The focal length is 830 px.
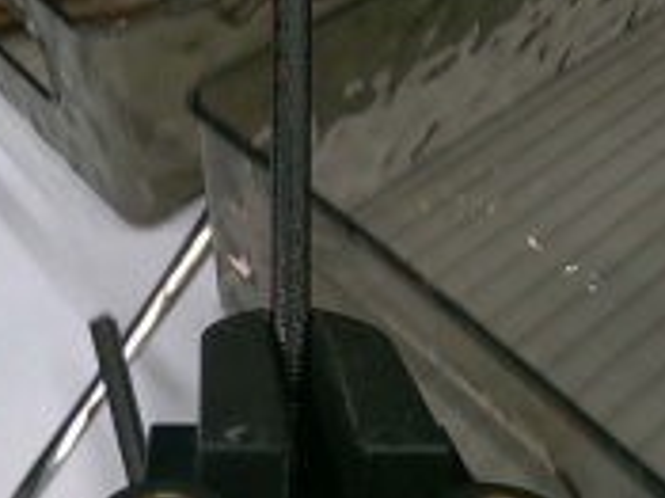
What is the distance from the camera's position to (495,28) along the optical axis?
0.900 ft

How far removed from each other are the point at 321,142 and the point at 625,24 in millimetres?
153

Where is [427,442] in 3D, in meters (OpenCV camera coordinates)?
(0.008, 0.017, 0.075)

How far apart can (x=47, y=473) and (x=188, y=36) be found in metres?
0.12

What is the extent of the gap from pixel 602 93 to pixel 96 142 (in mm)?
179

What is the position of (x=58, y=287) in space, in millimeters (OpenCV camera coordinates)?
(-85, 12, 248)

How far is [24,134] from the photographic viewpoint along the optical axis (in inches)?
11.59

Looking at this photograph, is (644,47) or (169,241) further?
(644,47)

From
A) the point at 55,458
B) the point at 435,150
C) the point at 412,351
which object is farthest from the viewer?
the point at 435,150

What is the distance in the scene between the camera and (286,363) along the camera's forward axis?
9.6 cm

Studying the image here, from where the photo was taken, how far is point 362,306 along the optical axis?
177 millimetres

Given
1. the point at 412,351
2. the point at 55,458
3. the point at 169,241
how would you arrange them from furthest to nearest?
the point at 169,241 > the point at 55,458 > the point at 412,351

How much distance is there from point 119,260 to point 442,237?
10.1 cm

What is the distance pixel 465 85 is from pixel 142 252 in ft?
0.38

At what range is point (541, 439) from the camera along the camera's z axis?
149mm

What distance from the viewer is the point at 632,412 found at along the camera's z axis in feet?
0.74

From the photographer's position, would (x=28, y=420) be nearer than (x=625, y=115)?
Yes

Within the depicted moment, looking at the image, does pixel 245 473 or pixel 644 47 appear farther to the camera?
pixel 644 47

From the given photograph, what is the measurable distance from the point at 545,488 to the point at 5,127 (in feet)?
0.76

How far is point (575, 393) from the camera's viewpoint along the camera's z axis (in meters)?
0.23

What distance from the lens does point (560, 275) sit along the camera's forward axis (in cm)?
25.6

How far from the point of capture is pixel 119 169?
0.807 feet

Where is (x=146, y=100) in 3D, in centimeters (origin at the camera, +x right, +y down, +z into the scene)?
(-5.2, -4.1, 22.9)
